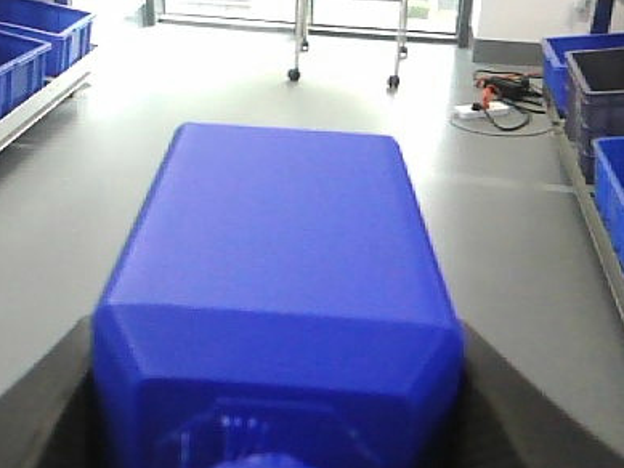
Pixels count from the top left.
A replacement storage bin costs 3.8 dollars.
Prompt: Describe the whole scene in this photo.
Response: A large, smooth blue object fills the front of the view, above a plain grey floor. Racks holding plastic bins run along both sides. At the back there are wheeled metal legs, glass panes and a power strip with cables.

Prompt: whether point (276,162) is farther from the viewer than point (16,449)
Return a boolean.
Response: True

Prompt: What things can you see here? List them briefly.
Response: Blue object, plastic bins, racks, wheeled legs, power strip, cables, glass panes, floor

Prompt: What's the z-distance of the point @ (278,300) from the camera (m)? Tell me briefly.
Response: Approximately 0.104 metres.

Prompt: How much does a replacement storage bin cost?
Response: A replacement storage bin costs 3.8 dollars.

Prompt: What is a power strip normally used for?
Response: Plugging several devices into one outlet

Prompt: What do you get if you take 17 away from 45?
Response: Taking 17 away from 45 leaves 28.

